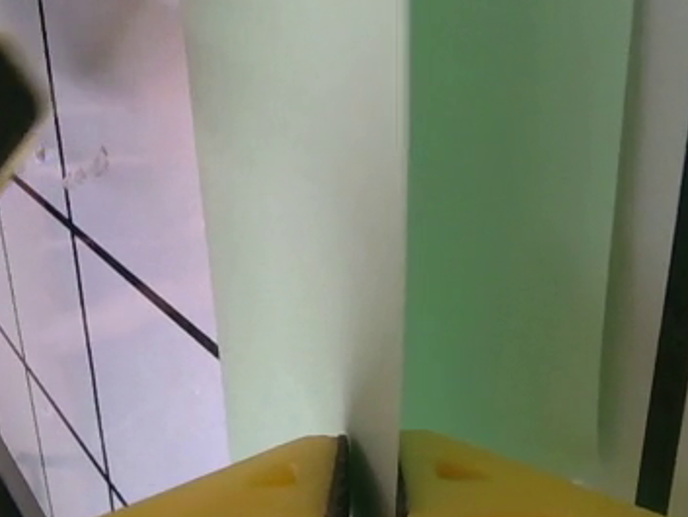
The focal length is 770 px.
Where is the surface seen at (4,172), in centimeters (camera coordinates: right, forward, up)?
(-6.3, 14.3, 1.6)

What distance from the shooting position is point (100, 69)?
0.191 metres

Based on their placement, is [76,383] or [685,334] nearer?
[685,334]

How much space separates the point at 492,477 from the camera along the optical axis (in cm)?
7.8

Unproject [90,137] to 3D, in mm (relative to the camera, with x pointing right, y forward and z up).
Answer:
(-70, 210, 33)

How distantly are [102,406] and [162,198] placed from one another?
11.7 centimetres

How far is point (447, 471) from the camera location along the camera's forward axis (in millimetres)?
81

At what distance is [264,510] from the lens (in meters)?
0.073

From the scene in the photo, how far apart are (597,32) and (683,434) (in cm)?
4.3

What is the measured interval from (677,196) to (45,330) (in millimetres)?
280

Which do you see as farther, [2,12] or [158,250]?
[2,12]

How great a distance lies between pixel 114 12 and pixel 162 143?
34 mm

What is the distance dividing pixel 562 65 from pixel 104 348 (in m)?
0.206

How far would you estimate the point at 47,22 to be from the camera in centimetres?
21.4

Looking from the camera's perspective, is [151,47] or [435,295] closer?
[435,295]

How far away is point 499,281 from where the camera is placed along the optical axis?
0.284 feet

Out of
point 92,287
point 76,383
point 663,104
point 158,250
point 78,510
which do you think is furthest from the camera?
point 78,510

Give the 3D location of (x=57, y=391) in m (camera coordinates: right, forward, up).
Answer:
(-0.116, 0.319, -0.053)

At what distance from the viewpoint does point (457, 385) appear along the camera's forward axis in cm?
9.3

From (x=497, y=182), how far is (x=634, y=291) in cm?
1.9

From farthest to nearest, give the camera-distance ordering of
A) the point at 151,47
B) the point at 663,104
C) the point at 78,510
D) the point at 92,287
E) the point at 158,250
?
the point at 78,510 > the point at 92,287 > the point at 158,250 > the point at 151,47 > the point at 663,104

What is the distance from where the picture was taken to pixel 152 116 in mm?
172

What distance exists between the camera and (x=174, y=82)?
0.159 meters
